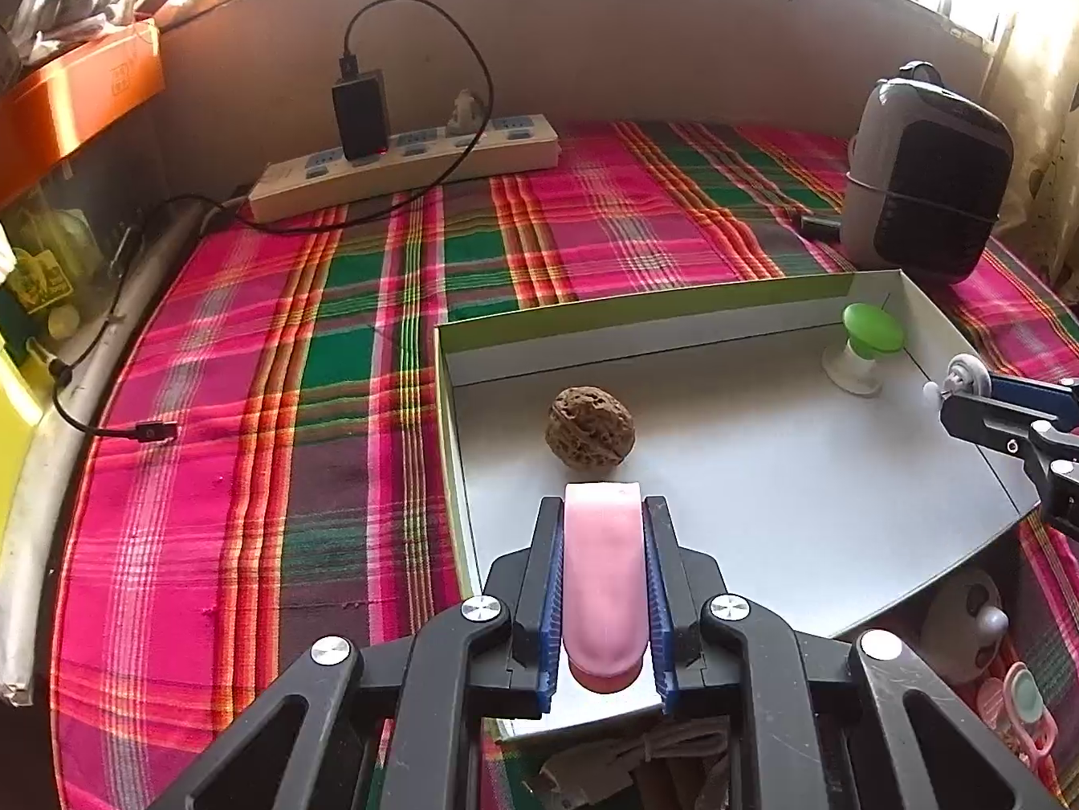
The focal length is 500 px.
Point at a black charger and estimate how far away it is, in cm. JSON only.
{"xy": [360, 118], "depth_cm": 31.0}
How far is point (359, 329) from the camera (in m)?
0.233
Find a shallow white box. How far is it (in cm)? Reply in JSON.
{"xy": [763, 476], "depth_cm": 18.6}
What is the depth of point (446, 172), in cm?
32.5
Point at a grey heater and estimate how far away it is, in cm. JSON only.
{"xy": [923, 171], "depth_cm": 23.1}
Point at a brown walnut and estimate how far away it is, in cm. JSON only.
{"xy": [590, 424], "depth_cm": 16.8}
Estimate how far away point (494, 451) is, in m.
0.188
